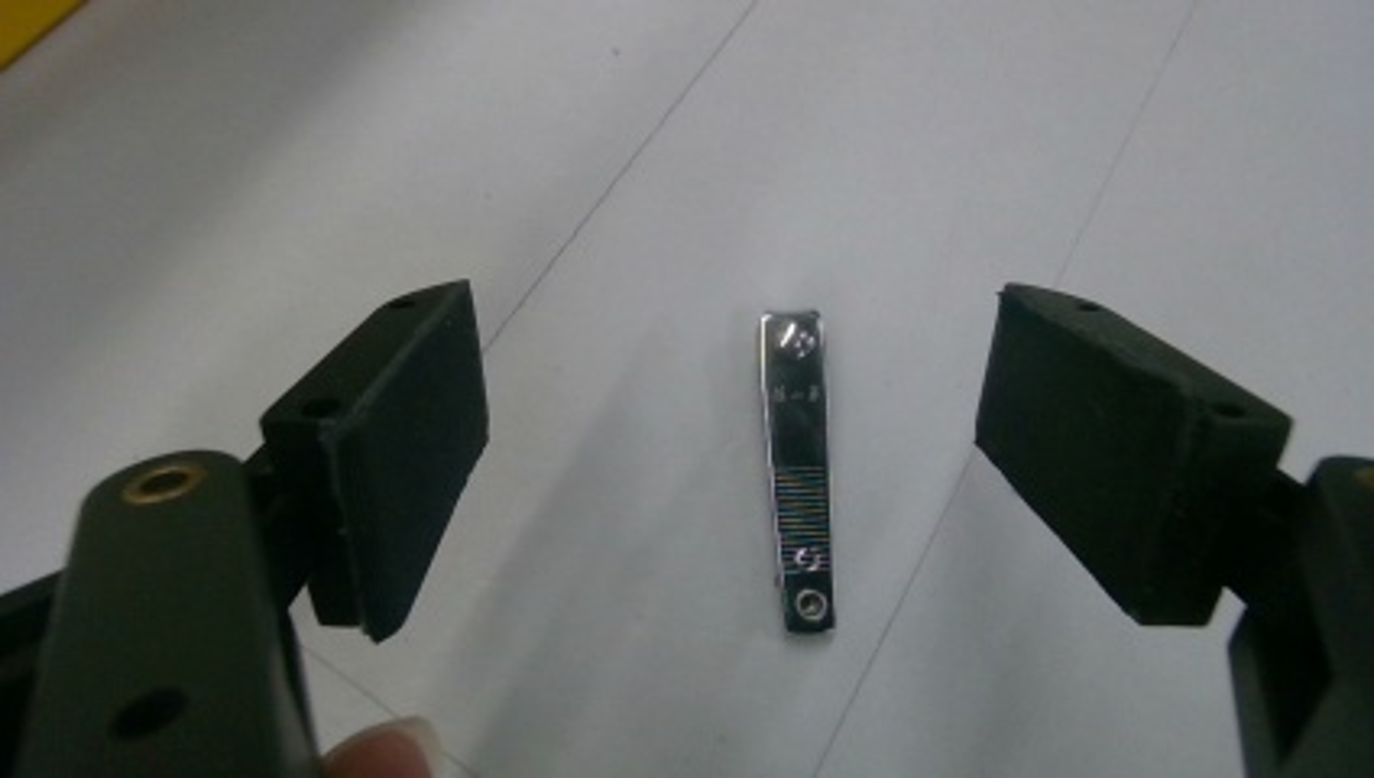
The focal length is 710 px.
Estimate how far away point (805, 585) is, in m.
0.121
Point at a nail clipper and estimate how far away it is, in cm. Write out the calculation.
Position in the image: (795, 468)
Edge pixels: (789, 311), (806, 632)
Apparent span = sqrt((806 - 789)^2 + (632 - 311)^2) = 321 px
Real span: about 5.7 cm
Distance = focal length * real span / apparent span = 710 * 5.7 / 321 = 12.6 cm
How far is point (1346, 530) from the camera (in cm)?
6.3
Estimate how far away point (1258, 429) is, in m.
0.070
